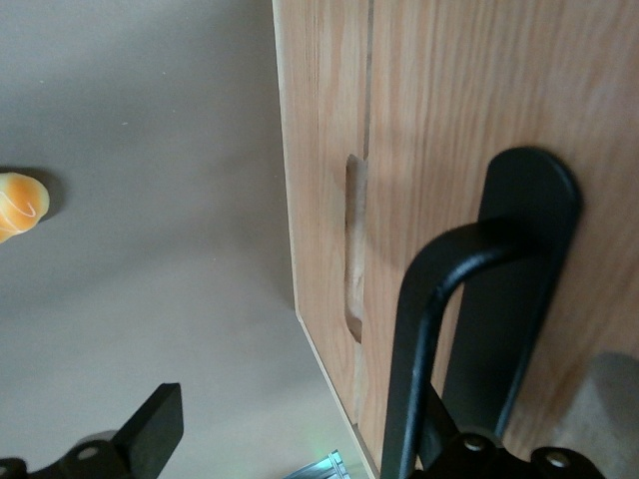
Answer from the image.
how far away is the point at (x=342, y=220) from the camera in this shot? 9.5 inches
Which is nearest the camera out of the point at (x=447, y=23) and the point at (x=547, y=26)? the point at (x=547, y=26)
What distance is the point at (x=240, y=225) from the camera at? 14.3 inches
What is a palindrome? A palindrome is a word or phrase that reads the same forwards and backwards.
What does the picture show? A black handle on a light wooden front with a slot cut in it, beside a grey surface with a rounded orange object on it and dark gripper parts at the bottom edge.
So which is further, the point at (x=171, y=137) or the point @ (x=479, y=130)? the point at (x=171, y=137)
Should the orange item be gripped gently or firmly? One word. Gently
